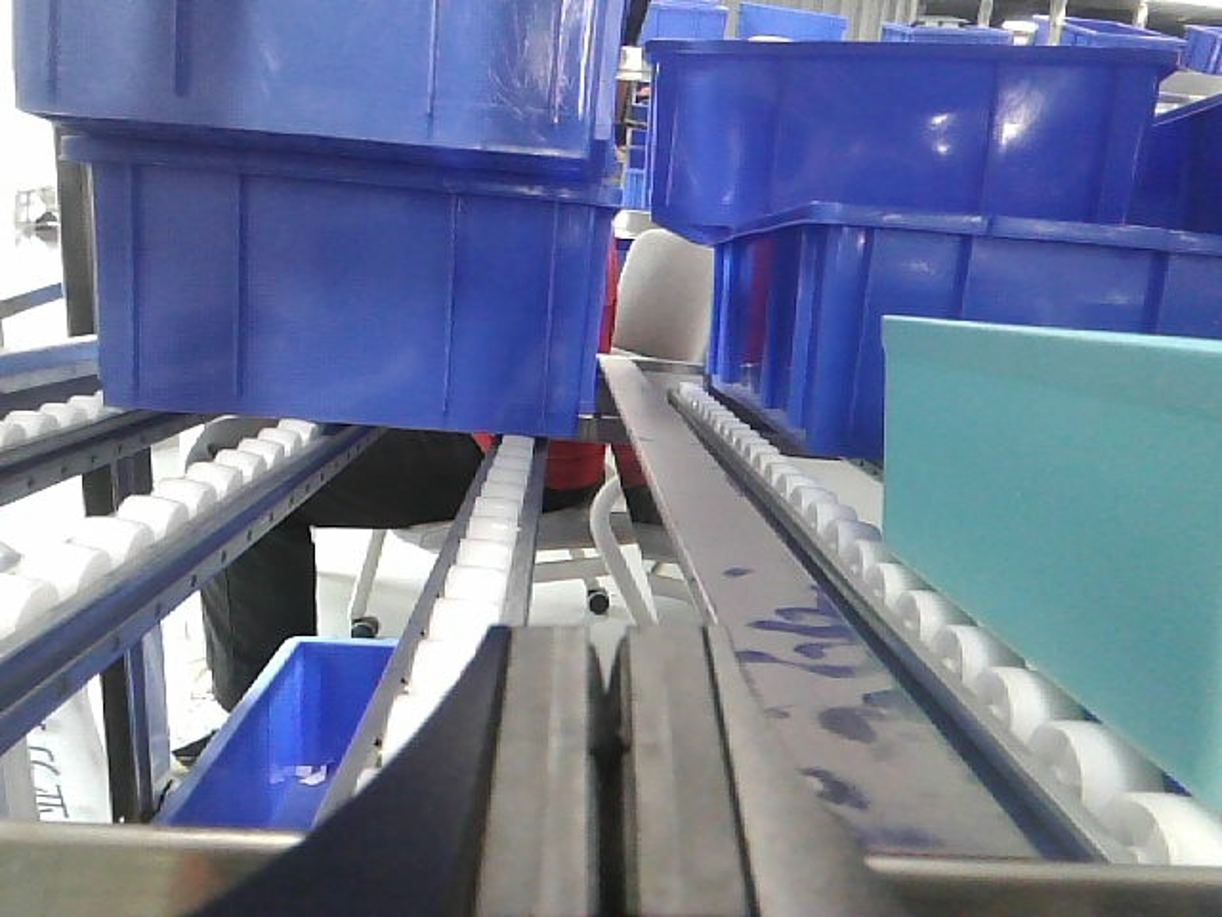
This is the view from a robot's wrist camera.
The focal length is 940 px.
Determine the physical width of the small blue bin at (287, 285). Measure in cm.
16.8 centimeters.
